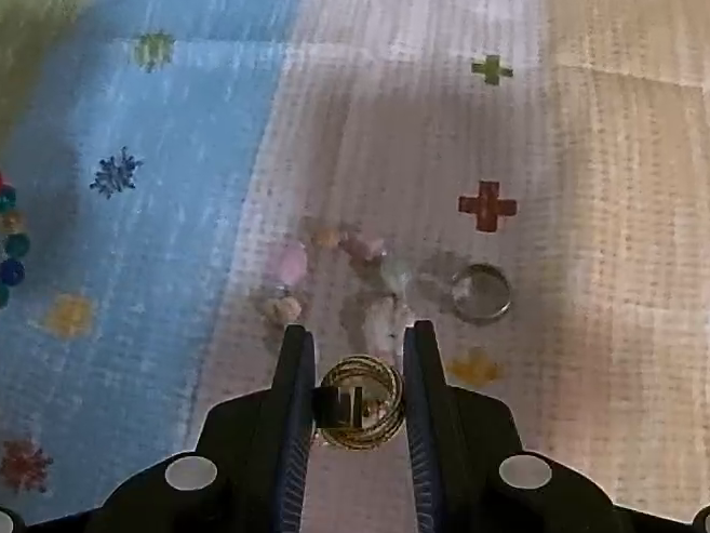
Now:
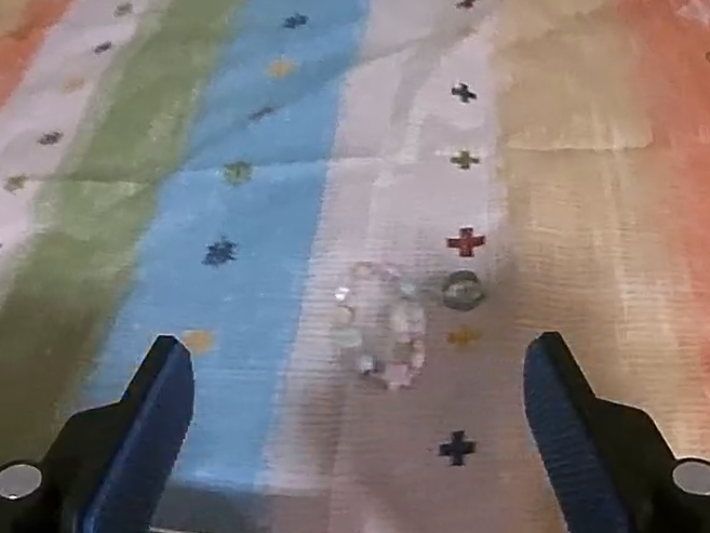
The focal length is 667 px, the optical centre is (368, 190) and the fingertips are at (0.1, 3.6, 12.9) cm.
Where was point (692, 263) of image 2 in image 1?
out of view
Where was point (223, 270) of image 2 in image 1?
[116, 203]
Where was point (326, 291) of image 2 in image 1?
[265, 260]
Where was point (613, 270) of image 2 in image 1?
[698, 286]
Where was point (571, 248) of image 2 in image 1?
[642, 241]
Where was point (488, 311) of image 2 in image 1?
[515, 333]
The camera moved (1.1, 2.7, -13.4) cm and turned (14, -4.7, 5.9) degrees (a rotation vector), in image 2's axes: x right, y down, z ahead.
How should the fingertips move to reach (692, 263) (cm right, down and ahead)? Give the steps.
In image 1: out of view, so can't triangulate
Depth: about 31.1 cm
Right of the camera: about 16.5 cm
Down from the camera: about 3.7 cm
From the fingertips = (right, down, depth) - fingertips = (16.5, 3.7, 31.1) - (0.1, 3.6, 12.9) = (16.4, 0.1, 18.2) cm
If I closed now, would that point be between the fingertips? no
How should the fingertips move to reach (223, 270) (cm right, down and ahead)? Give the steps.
In image 1: (116, 203)
Lens distortion: small
Without the rotation = (116, 203) rotated by (-14, 4.7, -5.9) degrees = (179, 391)
Disparity in y = 391 - 270 = 121 px
Pixels from centre = 391 - 190 = 201 px
Depth = (focal length * move down - pixels from centre * move ahead) / disparity = (667 * 2.7 - 201 * (-13.4)) / 121 = (1800.9 - (-2693.4)) / 121 = 4494.3 / 121 = 37.1 cm
Right of the camera: about -8.3 cm
Down from the camera: about 4.6 cm
From the fingertips = (right, down, depth) - fingertips = (-8.3, 4.6, 37.1) - (0.1, 3.6, 12.9) = (-8.4, 1.0, 24.2) cm
If I closed now, would that point be between the fingertips? no
